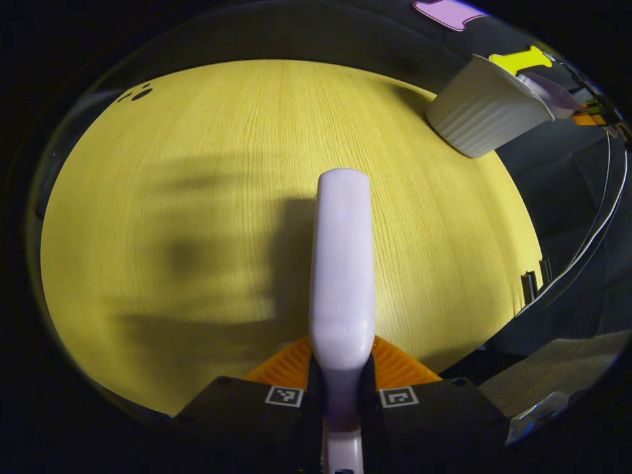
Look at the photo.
Find the distance between the yellow wooden worktop @ (182,197) and the camera.
15.8 centimeters
How far into the scene is the lilac broom handle @ (343,263), counting from the camera?
10.8 centimeters
What is the distance between the camera and the spot at pixel (442,299)?
18.7 centimeters
What's the distance to the spot at pixel (337,346) from the camera position?
9.1 centimeters
What distance separates the spot at pixel (238,236) from the camera?
16.2 centimeters
Give me the depth of the spot at pixel (415,333).
16.8 centimeters
